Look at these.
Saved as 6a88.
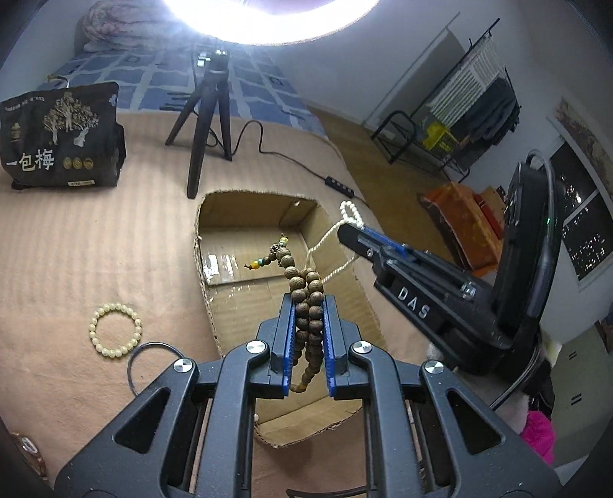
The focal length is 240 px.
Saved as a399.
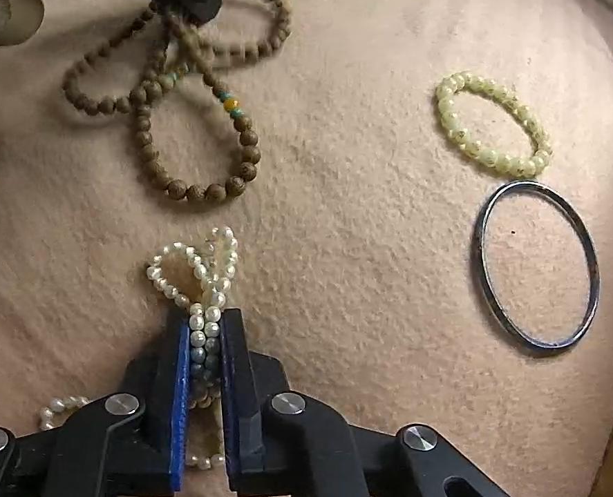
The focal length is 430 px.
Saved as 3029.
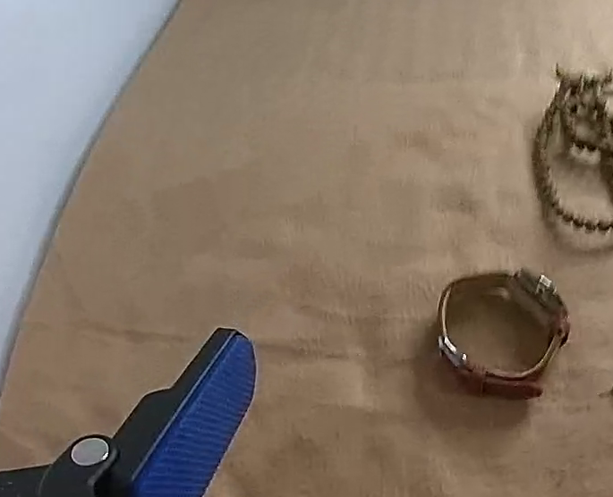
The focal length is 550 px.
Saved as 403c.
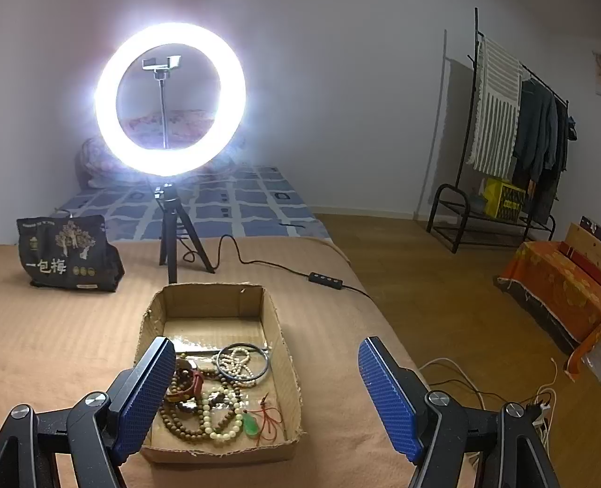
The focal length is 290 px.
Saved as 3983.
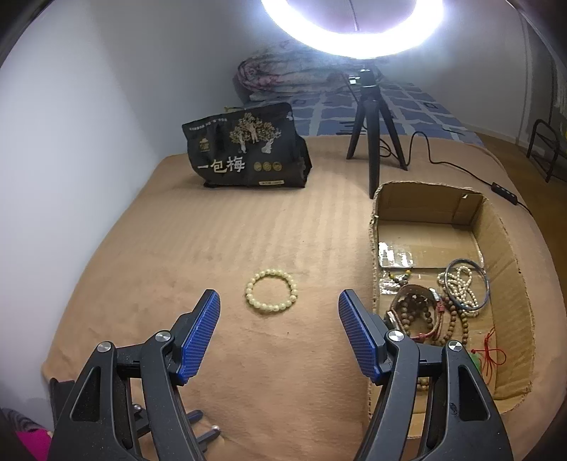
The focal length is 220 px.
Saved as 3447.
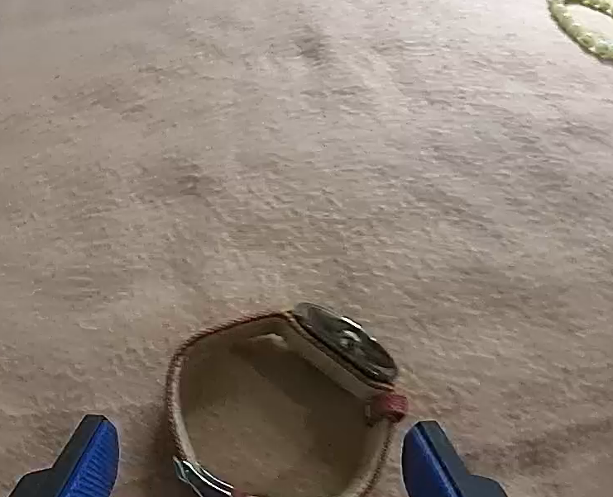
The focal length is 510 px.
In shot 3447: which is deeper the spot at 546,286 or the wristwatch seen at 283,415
the spot at 546,286
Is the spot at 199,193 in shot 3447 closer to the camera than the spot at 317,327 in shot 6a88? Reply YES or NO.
NO
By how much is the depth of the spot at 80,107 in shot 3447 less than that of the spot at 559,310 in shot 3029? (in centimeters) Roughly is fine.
6 cm
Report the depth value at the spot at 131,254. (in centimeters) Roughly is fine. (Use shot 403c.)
58 cm
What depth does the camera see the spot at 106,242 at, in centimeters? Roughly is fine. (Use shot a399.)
13 cm
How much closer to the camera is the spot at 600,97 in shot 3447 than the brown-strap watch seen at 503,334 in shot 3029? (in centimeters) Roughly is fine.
5 cm
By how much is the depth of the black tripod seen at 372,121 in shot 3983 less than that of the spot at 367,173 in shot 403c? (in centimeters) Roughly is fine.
163 cm
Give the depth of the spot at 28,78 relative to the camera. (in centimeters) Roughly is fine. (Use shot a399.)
15 cm
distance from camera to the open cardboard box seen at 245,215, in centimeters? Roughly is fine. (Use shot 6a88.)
29 cm
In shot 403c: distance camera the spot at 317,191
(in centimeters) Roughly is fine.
187 cm
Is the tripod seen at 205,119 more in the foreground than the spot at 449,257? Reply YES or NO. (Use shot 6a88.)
YES
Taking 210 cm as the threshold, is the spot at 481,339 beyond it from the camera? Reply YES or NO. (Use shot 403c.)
NO
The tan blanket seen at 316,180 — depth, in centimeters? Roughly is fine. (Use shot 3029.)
32 cm
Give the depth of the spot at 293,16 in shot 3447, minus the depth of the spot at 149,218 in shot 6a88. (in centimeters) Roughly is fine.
-6 cm
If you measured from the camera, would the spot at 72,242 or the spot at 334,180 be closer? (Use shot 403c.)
the spot at 72,242
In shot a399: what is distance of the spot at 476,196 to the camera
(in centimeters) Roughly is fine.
16 cm
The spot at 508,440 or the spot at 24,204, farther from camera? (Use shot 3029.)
the spot at 24,204
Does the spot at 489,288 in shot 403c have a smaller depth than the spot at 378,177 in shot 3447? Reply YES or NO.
NO
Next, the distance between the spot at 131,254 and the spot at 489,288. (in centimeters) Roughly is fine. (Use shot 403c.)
163 cm
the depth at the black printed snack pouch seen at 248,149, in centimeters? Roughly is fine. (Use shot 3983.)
36 cm
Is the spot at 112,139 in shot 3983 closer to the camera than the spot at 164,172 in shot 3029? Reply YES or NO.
NO
